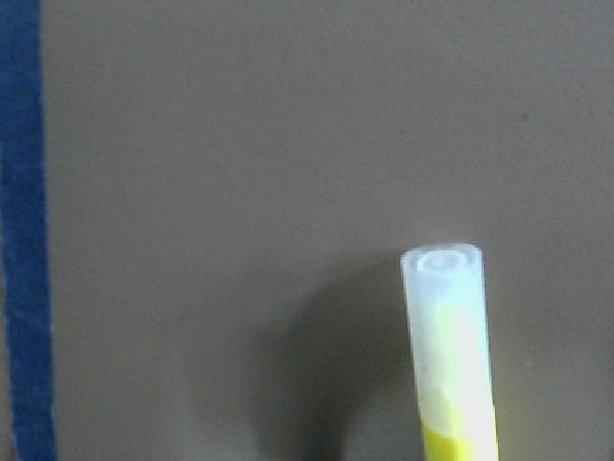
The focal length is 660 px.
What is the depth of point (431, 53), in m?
0.122
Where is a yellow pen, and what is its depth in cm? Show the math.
Position in the image: (444, 273)
Edge pixels: (417, 393), (491, 387)
Span in pixels = √((491 - 417)² + (393 - 387)²) = 74 px
True span ≈ 1.5 cm
Distance = focal length × true span / span in pixels = 660 × 1.5 / 74 = 13.4 cm
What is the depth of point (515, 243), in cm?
13.3
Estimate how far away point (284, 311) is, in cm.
13.8
